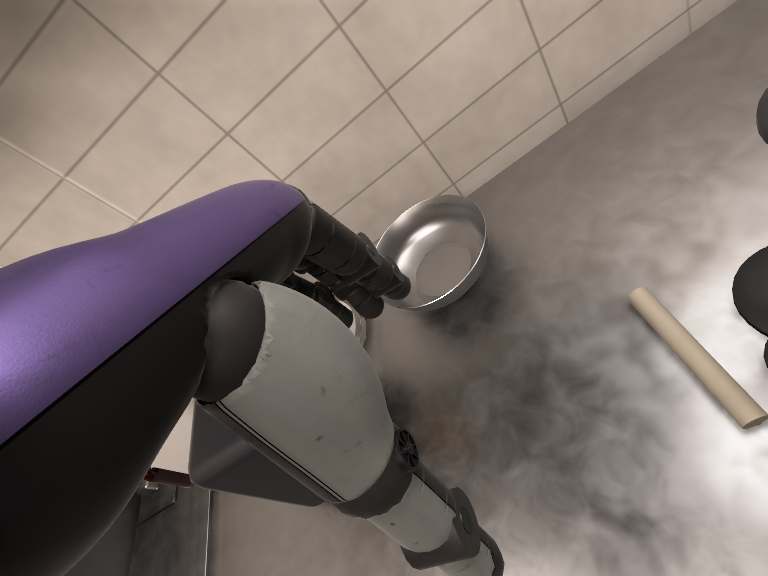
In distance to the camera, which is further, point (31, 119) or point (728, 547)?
point (31, 119)

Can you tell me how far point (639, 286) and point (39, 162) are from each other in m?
1.108

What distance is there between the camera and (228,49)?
0.745 meters

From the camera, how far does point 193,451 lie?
65.0 cm

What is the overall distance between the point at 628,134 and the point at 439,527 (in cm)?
89.0

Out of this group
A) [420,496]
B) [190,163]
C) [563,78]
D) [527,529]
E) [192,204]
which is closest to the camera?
[192,204]

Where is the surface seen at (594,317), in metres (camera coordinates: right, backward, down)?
(0.349, -0.690, 0.049)

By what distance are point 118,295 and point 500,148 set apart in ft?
3.427

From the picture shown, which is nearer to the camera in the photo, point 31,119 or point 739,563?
point 739,563

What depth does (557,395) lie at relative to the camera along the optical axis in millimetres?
665

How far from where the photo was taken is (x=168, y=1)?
0.679 metres

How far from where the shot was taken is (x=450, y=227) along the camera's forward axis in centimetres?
95.7

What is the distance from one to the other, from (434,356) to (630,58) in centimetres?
80.0

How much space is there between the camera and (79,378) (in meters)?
0.081

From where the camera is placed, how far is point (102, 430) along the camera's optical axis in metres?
0.082

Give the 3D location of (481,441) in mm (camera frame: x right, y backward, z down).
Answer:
(164, -700, 258)

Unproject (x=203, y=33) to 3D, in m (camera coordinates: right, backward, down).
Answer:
(-0.312, -0.720, -0.440)

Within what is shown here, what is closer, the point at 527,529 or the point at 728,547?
the point at 728,547

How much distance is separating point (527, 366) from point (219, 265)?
2.213ft

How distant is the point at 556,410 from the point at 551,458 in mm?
72

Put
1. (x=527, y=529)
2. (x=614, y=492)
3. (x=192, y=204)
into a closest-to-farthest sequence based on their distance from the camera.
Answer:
1. (x=192, y=204)
2. (x=614, y=492)
3. (x=527, y=529)

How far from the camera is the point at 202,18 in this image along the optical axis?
0.705m

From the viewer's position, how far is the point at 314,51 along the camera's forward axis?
0.779 m
